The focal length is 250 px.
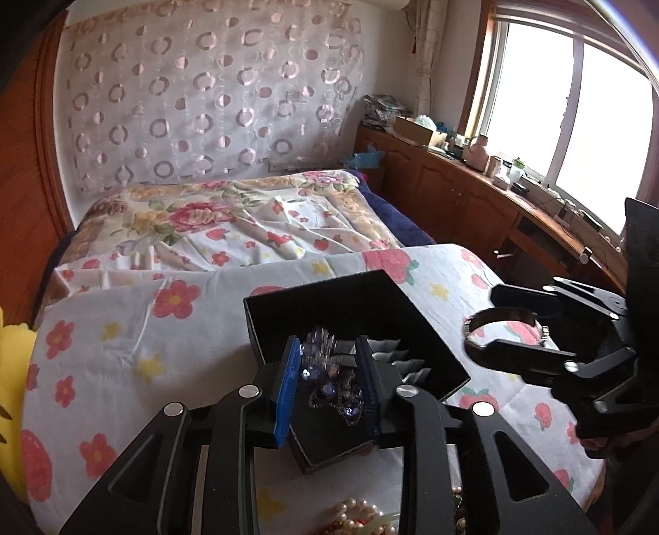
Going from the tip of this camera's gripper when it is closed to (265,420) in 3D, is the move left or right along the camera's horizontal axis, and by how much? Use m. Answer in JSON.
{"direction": "left", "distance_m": 0.019}

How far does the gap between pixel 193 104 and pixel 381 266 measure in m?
1.786

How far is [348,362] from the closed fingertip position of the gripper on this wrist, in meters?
0.015

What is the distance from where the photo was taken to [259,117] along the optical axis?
1.525 meters

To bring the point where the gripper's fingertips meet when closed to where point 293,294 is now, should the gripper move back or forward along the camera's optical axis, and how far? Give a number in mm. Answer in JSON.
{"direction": "forward", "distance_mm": 62}

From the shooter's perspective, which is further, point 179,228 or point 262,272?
point 179,228

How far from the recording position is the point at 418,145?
144.4 centimetres

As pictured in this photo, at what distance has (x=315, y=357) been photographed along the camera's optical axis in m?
0.128

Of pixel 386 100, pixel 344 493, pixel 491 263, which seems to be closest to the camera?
pixel 344 493

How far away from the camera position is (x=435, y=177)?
1381 mm

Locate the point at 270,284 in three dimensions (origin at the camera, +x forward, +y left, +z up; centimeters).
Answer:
(27.4, 6.5, -0.4)

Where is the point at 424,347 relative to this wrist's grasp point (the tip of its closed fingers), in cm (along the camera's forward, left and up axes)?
(5.8, -7.6, -1.9)

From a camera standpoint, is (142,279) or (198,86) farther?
(198,86)

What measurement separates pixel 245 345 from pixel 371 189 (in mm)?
1778

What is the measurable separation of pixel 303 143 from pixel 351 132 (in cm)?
43.8

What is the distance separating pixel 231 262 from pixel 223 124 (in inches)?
54.48

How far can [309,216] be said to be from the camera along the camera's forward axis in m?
0.956

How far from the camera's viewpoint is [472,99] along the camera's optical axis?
126.5 centimetres

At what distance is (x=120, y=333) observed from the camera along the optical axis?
187mm

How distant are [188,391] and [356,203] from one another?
3.385 ft

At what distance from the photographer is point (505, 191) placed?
1074mm

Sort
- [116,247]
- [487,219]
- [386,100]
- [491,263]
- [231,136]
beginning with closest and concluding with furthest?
1. [116,247]
2. [491,263]
3. [487,219]
4. [231,136]
5. [386,100]

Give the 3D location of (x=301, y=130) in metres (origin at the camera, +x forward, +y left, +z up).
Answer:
(1.709, 0.211, 1.161)

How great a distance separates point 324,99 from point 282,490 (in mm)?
2119

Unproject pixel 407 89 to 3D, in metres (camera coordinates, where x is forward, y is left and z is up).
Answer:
(1.644, -0.672, 1.644)

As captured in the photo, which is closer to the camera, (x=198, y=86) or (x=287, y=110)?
(x=198, y=86)

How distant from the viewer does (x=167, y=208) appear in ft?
2.834
